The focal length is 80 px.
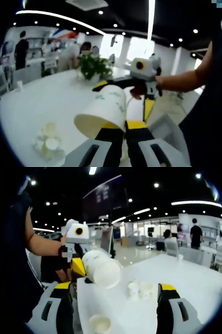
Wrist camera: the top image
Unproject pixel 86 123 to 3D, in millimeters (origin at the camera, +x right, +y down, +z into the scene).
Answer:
(-35, 54, 101)

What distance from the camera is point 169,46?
4.079m

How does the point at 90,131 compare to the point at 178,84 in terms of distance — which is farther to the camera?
the point at 178,84

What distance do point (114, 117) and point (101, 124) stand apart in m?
0.020

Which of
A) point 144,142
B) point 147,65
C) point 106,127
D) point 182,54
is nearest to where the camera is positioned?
point 144,142

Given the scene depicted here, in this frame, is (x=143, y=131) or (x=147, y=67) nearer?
(x=143, y=131)

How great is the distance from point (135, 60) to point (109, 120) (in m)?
0.218

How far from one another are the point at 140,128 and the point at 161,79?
27.9 centimetres

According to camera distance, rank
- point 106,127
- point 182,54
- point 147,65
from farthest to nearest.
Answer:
point 182,54 → point 147,65 → point 106,127

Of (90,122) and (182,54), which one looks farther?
(182,54)

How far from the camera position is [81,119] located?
0.323ft

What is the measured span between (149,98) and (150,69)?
8.8 centimetres

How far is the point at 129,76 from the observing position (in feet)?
0.977

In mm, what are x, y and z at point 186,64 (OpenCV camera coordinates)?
(4212, -1097, 3150)

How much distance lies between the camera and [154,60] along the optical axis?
227 mm

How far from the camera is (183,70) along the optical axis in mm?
3324

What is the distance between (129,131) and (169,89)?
31.6cm

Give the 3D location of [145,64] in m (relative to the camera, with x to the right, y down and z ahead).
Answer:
(0.104, -0.057, 0.233)

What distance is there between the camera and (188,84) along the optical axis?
0.253 m

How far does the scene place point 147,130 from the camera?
0.078m

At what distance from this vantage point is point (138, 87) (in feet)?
0.928

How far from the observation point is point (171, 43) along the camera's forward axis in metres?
3.996

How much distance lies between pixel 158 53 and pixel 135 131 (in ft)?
18.875
